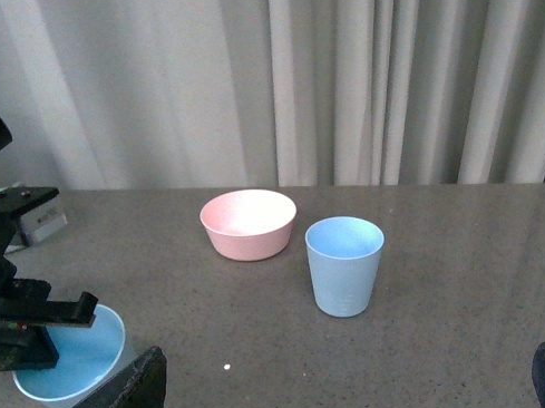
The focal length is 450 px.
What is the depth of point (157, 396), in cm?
9.4
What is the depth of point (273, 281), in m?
0.513
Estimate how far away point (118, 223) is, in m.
0.631
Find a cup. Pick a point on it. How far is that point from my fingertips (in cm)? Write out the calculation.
Where the fingertips would meet: pixel (346, 357), depth ≈ 10.0 cm
Cup: pixel (344, 245), depth ≈ 47.4 cm
Ahead = object depth - fingertip depth = 47.4 - 10.0 = 37.4 cm
Right of the fingertips ≈ 2.8 cm
Down from the fingertips ≈ -3.5 cm
Total distance = √(ahead² + right² + down²) = √(37.4² + 2.8² + (-3.5)²) = 37.7 cm
